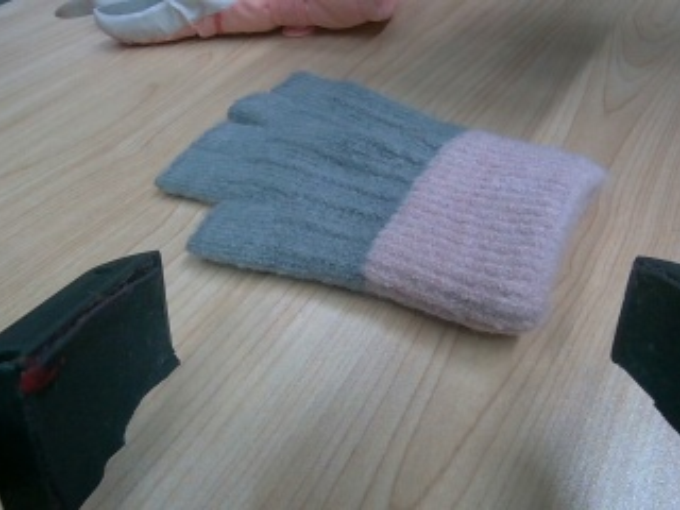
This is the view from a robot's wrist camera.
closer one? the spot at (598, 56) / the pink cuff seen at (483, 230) pink cuff seen at (483, 230)
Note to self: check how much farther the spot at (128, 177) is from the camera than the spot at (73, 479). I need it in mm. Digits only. 142
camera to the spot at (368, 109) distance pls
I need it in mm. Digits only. 201
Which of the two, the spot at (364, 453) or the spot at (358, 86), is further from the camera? spot at (358, 86)
